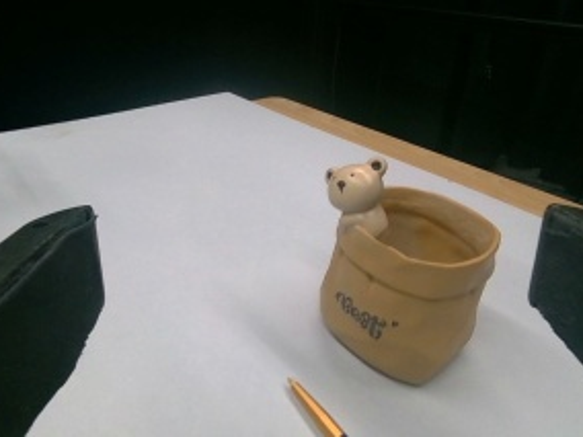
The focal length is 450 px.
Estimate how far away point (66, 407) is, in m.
0.212
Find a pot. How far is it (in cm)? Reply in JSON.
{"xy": [407, 288], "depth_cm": 20.2}
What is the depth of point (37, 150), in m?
0.485
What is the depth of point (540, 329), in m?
0.268
